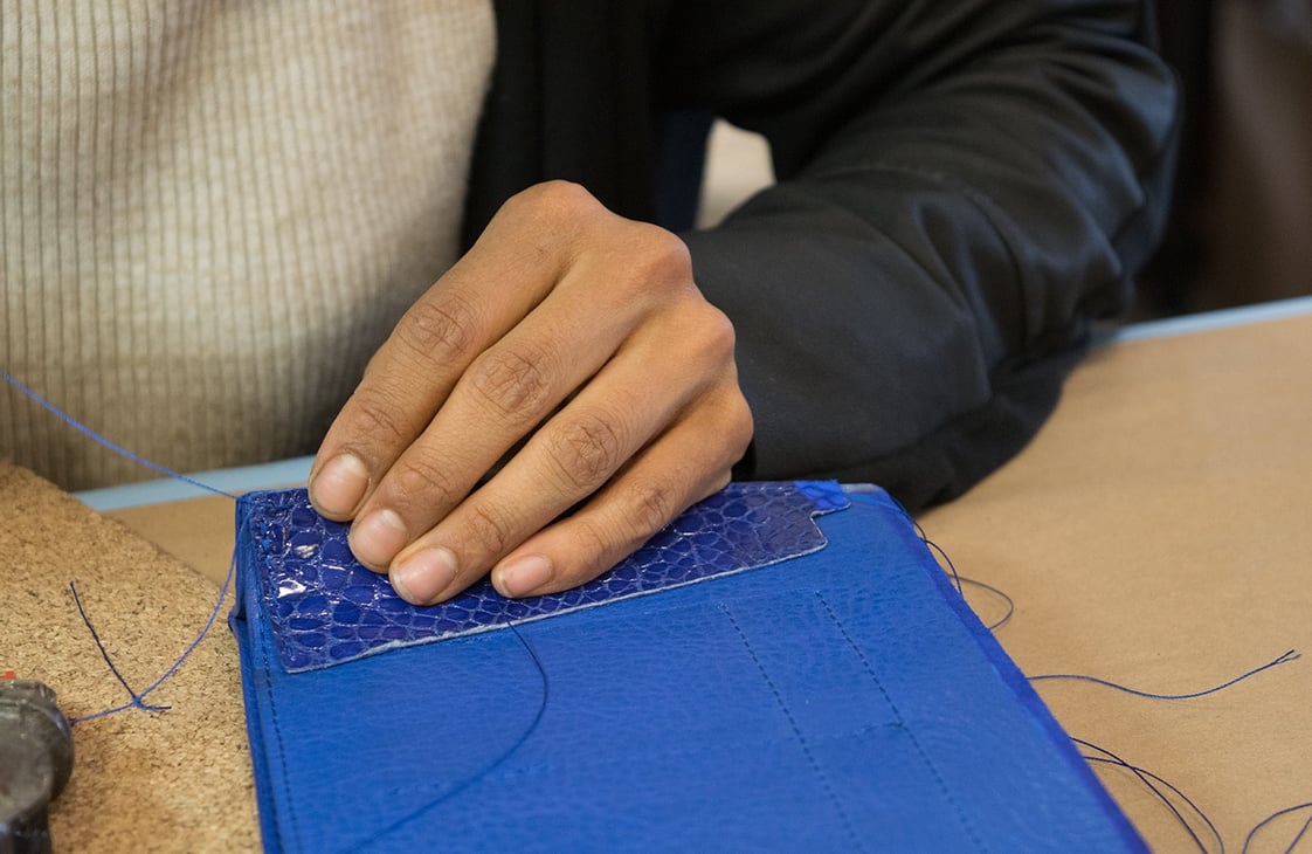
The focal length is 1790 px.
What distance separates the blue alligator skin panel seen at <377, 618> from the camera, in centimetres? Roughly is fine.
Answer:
The blue alligator skin panel seen at <377, 618> lies at roughly 47 cm from the camera.
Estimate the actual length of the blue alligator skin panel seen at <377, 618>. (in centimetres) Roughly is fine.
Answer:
A ruler laid along the blue alligator skin panel seen at <377, 618> would read about 16 cm.
